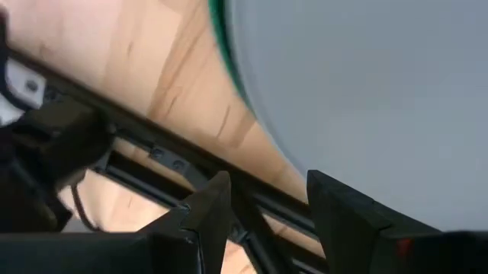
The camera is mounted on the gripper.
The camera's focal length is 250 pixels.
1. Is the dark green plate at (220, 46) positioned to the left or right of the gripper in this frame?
I'm going with left.
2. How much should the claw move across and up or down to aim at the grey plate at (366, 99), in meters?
Slide 0.079 metres to the right and 0.021 metres up.
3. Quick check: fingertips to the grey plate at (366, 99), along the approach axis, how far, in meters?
0.085 metres more.
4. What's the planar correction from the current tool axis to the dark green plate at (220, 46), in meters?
In the gripper's own frame, pointing the fingers straight at the dark green plate at (220, 46) calls for a shift of 0.029 metres to the left and 0.058 metres up.
